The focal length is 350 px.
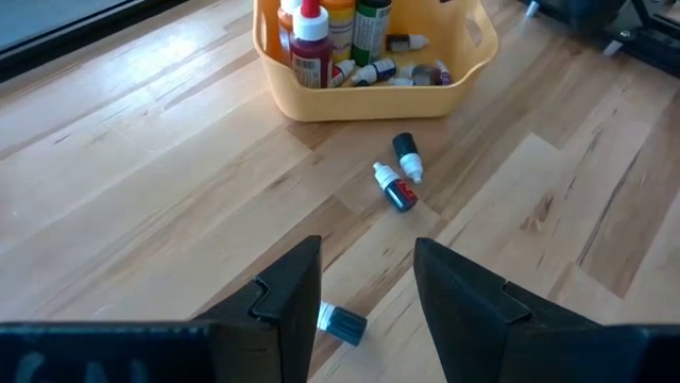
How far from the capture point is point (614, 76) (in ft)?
1.32

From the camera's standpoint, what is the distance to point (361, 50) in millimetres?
363

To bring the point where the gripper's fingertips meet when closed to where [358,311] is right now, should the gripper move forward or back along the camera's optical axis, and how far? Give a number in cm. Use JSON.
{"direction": "forward", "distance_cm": 14.0}

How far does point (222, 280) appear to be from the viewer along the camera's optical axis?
0.26 m

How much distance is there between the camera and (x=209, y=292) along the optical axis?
25.0 centimetres

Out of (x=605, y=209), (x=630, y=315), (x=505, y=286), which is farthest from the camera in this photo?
(x=605, y=209)

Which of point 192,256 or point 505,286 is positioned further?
point 192,256

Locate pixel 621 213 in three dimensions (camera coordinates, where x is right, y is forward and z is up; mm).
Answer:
(250, 305, -17)

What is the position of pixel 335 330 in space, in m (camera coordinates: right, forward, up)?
(-0.005, 0.229, -0.090)

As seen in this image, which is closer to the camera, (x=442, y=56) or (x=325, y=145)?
(x=325, y=145)

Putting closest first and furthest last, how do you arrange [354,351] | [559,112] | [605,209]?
1. [354,351]
2. [605,209]
3. [559,112]

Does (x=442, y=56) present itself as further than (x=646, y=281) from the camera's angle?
Yes

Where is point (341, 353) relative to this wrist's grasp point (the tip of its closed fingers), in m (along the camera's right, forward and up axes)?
(-0.011, 0.124, -0.090)

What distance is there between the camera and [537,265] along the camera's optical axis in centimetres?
27.5

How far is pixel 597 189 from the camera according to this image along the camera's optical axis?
31.7cm

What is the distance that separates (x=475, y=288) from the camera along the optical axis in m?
0.07

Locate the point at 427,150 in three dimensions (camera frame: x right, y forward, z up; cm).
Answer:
(8.2, 33.0, 4.2)

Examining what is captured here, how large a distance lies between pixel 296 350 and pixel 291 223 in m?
0.21

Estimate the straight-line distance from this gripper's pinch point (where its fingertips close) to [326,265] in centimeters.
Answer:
16.2

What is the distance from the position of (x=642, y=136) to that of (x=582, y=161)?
86mm

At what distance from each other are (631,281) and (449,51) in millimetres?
266

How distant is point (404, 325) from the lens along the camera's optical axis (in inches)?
9.68

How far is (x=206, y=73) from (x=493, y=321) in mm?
383

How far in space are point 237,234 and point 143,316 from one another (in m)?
0.09

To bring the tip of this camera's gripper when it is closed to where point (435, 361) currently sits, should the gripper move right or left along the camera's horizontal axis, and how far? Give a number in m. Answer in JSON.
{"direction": "right", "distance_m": 0.054}

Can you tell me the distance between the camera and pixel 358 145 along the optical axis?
0.33 m

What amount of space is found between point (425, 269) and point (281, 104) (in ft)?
0.89
